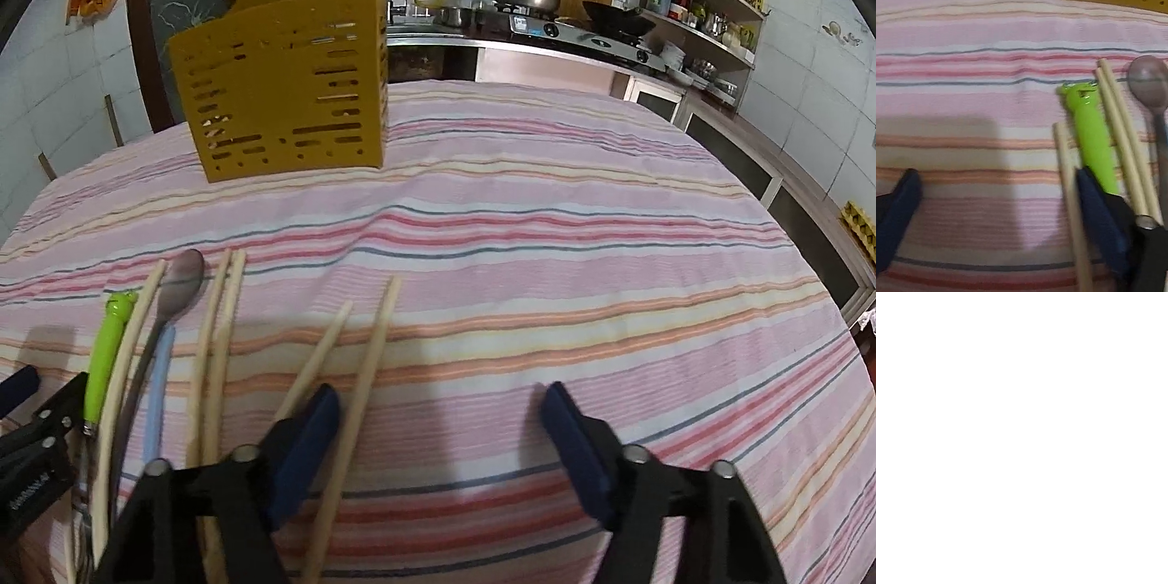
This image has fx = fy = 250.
Prompt: camera to point (916, 41) distance pls
a) 37.0cm b) 17.1cm c) 80.2cm
Response: b) 17.1cm

Prompt: camera to point (1080, 96) distance pls
a) 28.1cm b) 13.9cm
Response: b) 13.9cm

Prompt: camera to the green-handled fork at (1094, 139) distance pls
a) 5.9cm b) 2.7cm c) 12.8cm
Response: c) 12.8cm

Prompt: camera to point (1099, 140) distance pls
a) 42.6cm b) 77.7cm c) 12.8cm d) 23.4cm
Response: c) 12.8cm

Prompt: camera to point (1099, 91) distance pls
a) 22.9cm b) 6.7cm c) 10.1cm d) 15.2cm
Response: d) 15.2cm

